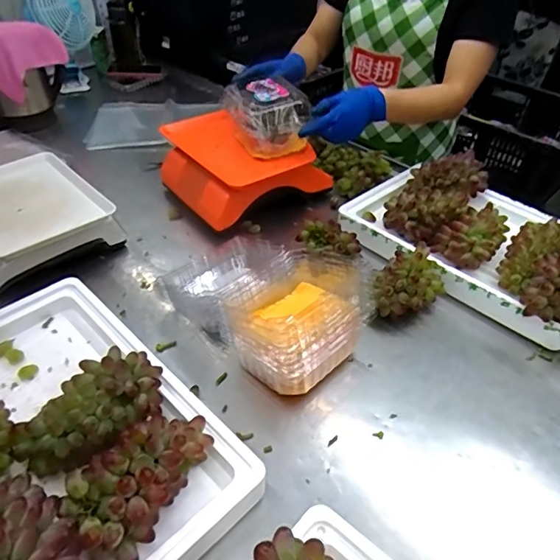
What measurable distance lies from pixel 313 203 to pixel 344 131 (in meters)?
0.19

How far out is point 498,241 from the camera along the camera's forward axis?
85.5cm

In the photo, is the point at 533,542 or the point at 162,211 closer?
the point at 533,542

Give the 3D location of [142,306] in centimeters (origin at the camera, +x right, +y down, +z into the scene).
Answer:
(-22.1, 4.3, 77.8)

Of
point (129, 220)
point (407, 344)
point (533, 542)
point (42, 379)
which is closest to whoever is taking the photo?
point (533, 542)

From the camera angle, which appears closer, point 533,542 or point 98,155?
point 533,542

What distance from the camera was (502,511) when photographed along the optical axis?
55.3 centimetres

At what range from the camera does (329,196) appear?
3.357ft

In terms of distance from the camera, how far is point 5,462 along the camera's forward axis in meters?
0.51

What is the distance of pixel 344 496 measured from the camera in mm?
562

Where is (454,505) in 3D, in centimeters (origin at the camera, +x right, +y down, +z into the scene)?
(20.1, 25.9, 55.6)

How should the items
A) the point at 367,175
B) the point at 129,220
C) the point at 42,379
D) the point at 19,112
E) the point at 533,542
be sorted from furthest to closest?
the point at 19,112 → the point at 367,175 → the point at 129,220 → the point at 42,379 → the point at 533,542

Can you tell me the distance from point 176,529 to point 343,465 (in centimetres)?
20.8

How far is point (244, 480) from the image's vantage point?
1.710 feet

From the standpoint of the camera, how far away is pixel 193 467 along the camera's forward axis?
560 mm

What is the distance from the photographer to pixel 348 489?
567 millimetres

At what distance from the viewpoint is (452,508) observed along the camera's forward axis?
21.76 inches

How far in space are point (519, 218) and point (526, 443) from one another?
0.45 metres

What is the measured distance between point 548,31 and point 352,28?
1.42 meters

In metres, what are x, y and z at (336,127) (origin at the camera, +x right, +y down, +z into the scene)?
(0.100, -0.269, 0.855)

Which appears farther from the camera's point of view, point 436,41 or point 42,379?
point 436,41

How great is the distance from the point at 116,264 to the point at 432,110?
698mm

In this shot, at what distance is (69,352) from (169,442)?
0.831 ft
